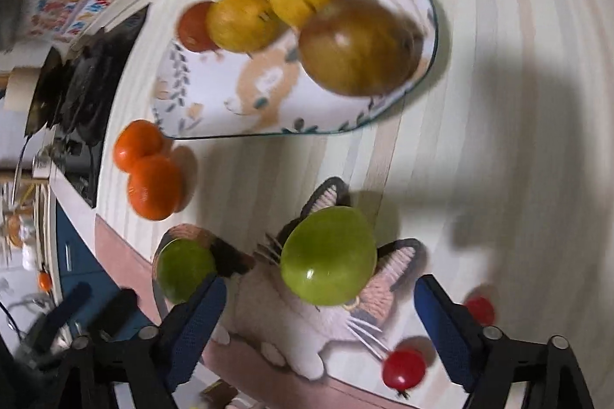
Suppose the round brown fruit at [191, 30] stays put and the small red tomato at [403, 371] is blown away from it. Would the small red tomato at [403, 371] drift to the right in the photo?
(A) yes (B) no
(A) yes
Could a hand that only just wraps around the small red tomato at [403, 371] manage to wrap around the apple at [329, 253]?
(A) yes (B) no
(B) no
If the arm must approach the small red tomato at [403, 371] from the side without crossing over the round brown fruit at [191, 30] in the image, should it come from the left or right?
(A) right (B) left
(A) right
Would the apple take up more room on the table than the small red tomato at [403, 371]?
(A) no (B) yes
(B) yes
